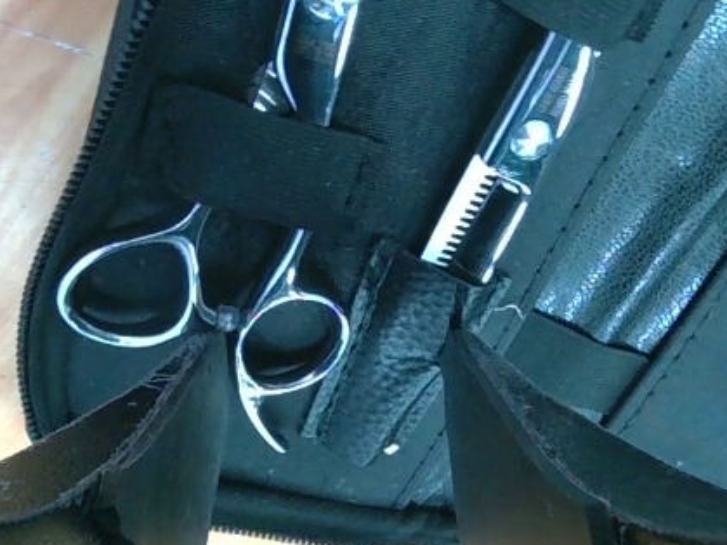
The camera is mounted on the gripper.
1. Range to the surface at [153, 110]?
It's 0.121 m away.
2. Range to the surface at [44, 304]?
It's 0.139 m away.
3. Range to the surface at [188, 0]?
It's 0.114 m away.
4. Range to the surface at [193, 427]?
It's 0.105 m away.
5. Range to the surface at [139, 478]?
It's 0.078 m away.
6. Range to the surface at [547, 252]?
It's 0.144 m away.
